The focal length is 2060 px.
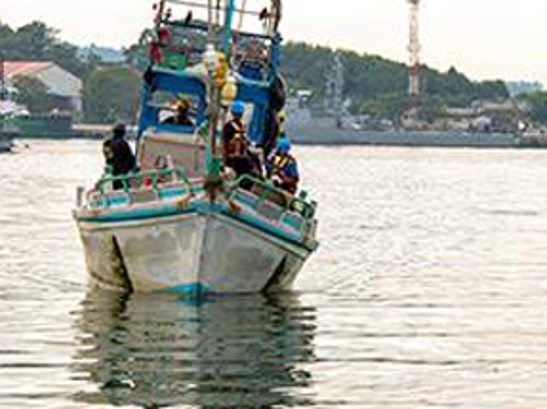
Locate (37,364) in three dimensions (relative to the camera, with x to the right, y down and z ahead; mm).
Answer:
(-2976, 2015, 25991)

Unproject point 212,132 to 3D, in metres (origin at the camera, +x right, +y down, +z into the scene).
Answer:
(-0.96, -1.14, 32.50)

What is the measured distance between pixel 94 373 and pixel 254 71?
16.1 metres

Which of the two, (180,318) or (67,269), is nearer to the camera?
(180,318)

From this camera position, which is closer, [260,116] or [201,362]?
[201,362]

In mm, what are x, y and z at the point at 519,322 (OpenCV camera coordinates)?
(3935, 1890, 33199)

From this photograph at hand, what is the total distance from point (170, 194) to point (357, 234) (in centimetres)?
2843

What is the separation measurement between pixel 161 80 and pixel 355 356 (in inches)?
528

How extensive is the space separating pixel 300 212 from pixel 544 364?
29.5 ft

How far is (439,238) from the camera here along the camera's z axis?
59895mm

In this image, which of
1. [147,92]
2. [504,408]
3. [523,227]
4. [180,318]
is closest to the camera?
[504,408]

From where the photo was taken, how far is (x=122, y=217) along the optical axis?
1335 inches

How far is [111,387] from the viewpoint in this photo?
23.9 meters

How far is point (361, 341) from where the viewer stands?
29941mm

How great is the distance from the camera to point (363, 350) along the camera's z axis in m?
28.6

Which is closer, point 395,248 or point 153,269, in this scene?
point 153,269

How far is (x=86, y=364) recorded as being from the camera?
85.8ft

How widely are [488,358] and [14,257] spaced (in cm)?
2142

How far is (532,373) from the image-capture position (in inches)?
1016

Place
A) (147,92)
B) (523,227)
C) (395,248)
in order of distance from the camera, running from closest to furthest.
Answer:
1. (147,92)
2. (395,248)
3. (523,227)

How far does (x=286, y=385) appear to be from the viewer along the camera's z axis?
2442 centimetres

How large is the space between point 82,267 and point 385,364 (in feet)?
58.2

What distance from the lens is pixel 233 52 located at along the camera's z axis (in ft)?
132
